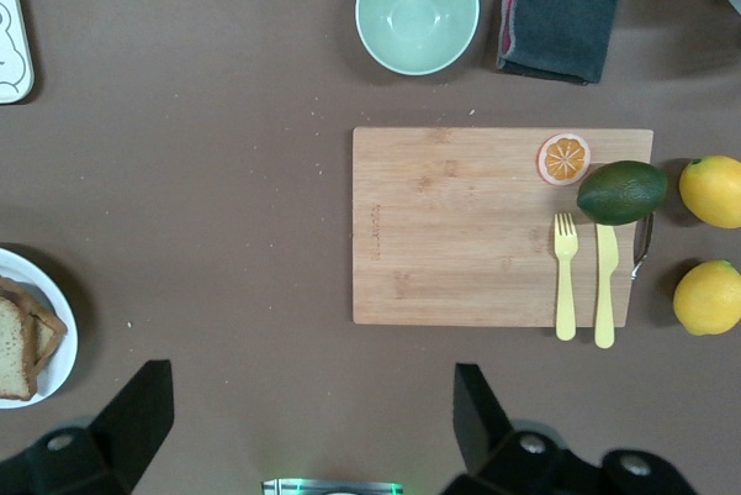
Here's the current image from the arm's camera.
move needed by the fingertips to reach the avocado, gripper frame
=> right 29 cm, then up 3 cm, then forward 31 cm
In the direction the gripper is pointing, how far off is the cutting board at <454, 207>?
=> about 38 cm
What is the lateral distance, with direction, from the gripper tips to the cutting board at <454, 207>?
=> right 13 cm
